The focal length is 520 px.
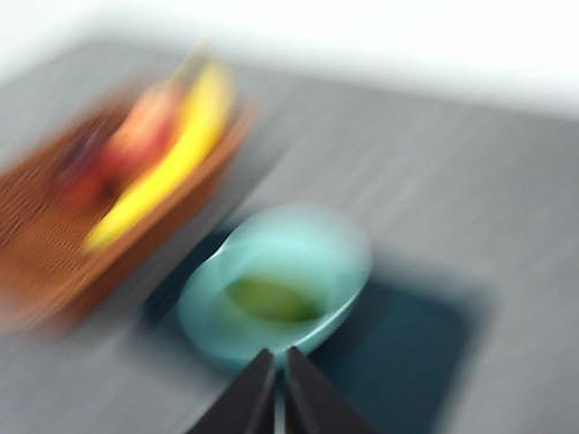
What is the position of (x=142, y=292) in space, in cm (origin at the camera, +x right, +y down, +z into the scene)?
(-13.6, 7.0, 47.8)

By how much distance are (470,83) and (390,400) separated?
483 mm

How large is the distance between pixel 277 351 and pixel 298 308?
4.4 centimetres

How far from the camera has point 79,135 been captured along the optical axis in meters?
0.557

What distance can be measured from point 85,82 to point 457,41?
0.538 m

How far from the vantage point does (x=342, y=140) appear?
2.124 ft

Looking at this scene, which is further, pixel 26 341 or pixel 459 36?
pixel 459 36

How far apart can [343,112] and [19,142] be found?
1.407ft

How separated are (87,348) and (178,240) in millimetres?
141

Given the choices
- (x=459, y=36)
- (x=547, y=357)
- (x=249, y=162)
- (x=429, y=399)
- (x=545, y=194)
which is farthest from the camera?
(x=459, y=36)

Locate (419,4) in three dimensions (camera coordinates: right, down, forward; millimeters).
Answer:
(166, -273, 692)

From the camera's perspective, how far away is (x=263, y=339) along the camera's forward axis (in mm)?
400

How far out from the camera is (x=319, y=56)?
2.600 feet

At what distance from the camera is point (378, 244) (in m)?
0.505

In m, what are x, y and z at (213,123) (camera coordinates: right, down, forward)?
(-0.078, -0.095, 0.539)

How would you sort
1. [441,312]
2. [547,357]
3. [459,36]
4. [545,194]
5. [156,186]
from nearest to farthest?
[547,357]
[441,312]
[156,186]
[545,194]
[459,36]

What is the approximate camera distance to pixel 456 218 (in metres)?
0.527

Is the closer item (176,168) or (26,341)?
(26,341)

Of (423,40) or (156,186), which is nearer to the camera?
(156,186)

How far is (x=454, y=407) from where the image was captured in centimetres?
37.4

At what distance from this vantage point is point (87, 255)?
50.4cm

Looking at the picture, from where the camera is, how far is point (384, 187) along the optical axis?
57.2cm

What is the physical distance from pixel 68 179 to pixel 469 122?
0.468 m
